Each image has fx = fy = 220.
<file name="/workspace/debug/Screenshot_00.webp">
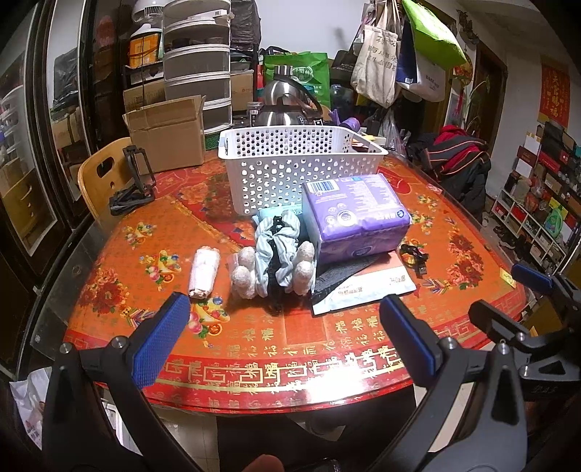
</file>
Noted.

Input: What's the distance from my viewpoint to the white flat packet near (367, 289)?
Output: about 26.4 centimetres
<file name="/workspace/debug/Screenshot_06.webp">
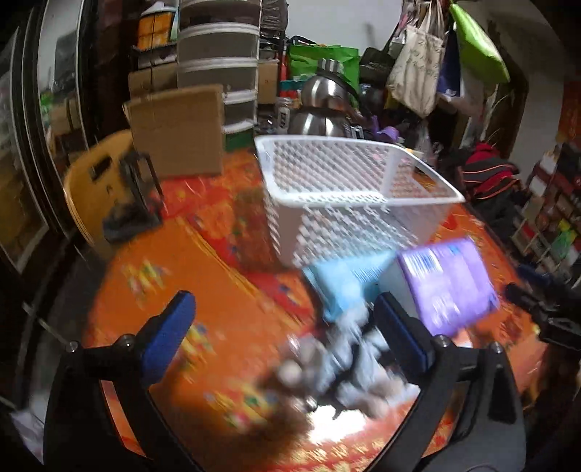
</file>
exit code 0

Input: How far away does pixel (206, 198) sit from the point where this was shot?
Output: about 42.7 centimetres
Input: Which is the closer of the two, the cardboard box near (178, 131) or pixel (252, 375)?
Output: pixel (252, 375)
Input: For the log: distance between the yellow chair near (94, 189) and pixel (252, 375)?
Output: about 52.5 centimetres
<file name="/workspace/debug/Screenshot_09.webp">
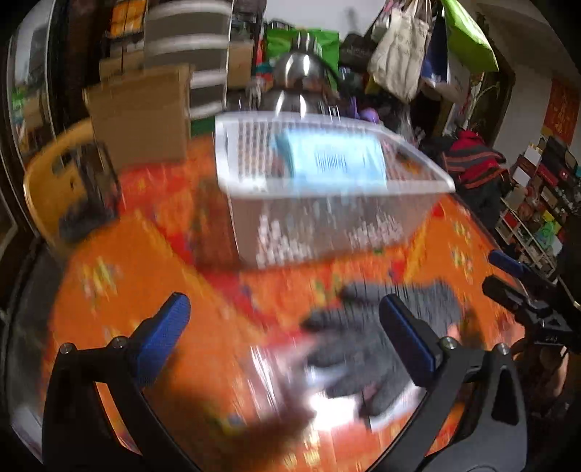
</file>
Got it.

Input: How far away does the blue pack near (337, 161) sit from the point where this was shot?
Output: about 25.7 centimetres
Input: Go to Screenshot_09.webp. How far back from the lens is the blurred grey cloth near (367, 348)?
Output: about 17.6 centimetres
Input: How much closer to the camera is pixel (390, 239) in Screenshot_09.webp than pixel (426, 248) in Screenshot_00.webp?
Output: 6.0 centimetres
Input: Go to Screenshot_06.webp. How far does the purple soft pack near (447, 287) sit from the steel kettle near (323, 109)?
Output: about 44.2 centimetres
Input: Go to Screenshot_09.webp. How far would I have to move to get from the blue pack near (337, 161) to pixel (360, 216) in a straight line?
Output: about 7.8 centimetres
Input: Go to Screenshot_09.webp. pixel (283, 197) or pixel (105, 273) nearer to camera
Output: pixel (283, 197)
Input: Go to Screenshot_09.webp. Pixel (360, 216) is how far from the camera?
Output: about 22.3 centimetres
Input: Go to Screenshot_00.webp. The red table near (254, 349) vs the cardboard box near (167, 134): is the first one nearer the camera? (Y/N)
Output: Y
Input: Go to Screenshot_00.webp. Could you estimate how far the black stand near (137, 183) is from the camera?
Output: about 39.5 centimetres
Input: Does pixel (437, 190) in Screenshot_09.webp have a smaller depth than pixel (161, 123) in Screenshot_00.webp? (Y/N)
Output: Y
